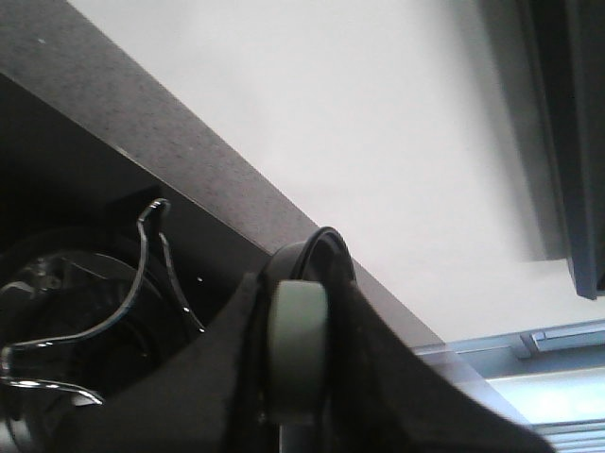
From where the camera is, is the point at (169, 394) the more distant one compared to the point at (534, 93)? no
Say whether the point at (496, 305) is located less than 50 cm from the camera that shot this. no
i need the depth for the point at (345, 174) approx. 56.1 cm
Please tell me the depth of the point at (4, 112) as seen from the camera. approx. 28.8 cm
